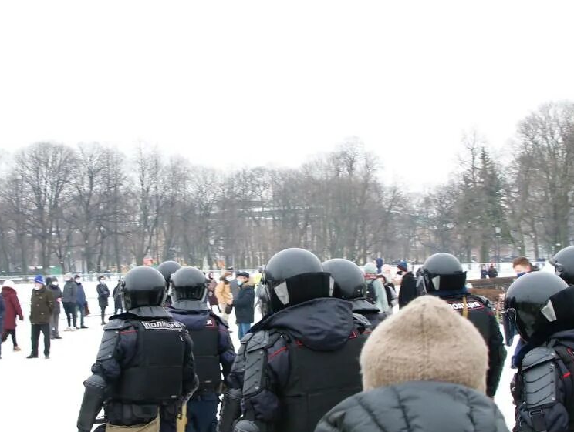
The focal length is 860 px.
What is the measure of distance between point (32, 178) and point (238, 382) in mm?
75070

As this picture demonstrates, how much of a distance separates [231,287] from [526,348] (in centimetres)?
2046

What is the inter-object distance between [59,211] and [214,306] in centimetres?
5189

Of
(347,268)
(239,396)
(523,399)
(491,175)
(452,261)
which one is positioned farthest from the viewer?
(491,175)

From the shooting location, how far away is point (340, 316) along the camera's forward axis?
4733mm

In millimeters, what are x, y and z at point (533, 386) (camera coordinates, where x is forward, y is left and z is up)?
(4540, -1283, -891)

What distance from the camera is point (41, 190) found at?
7665 cm

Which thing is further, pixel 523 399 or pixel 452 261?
pixel 452 261

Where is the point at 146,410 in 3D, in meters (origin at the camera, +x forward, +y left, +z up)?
(5.94, 0.99, -1.37)

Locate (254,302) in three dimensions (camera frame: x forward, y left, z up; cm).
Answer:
(2207, 85, -223)

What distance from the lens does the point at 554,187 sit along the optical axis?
62345 mm

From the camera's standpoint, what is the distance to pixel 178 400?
628cm

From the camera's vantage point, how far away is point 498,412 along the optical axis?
2121mm

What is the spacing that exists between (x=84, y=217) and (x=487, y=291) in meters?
51.5

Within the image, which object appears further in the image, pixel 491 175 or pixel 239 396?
pixel 491 175

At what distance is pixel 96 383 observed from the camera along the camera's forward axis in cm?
581

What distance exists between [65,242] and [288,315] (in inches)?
3021

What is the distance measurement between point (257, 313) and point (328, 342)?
22.5 m

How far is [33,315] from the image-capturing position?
20192mm

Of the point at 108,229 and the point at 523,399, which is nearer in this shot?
the point at 523,399

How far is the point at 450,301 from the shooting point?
29.7ft

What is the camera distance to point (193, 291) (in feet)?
26.3

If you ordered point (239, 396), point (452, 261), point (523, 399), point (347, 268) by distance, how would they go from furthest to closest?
point (452, 261) > point (347, 268) > point (239, 396) > point (523, 399)
